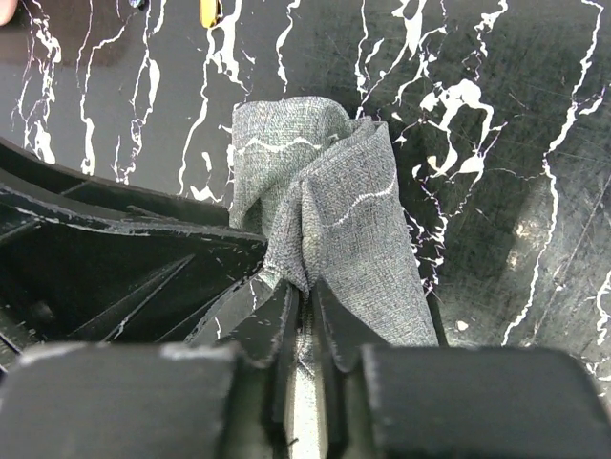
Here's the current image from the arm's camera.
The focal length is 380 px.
farthest of the surface at [202, 287] and the surface at [13, 316]	The surface at [202, 287]
farthest of the surface at [536, 181] and the surface at [527, 378]	The surface at [536, 181]
farthest of the surface at [529, 17] and the surface at [44, 119]	The surface at [44, 119]
